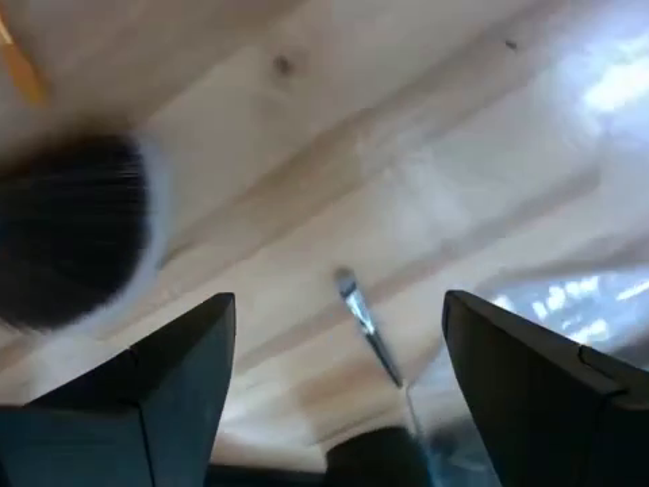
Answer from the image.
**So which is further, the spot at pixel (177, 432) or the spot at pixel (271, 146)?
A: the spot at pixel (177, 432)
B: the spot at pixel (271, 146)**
B

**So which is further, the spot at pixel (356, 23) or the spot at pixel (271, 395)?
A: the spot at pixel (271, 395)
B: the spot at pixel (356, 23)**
A

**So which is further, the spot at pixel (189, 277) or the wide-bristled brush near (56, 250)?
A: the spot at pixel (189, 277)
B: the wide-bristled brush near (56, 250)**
A

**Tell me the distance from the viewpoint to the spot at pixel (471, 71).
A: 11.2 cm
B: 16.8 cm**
A

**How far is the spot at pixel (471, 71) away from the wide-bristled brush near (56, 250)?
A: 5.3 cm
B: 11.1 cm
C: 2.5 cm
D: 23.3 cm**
B

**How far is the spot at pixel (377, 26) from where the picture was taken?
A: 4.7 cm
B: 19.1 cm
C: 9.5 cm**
C

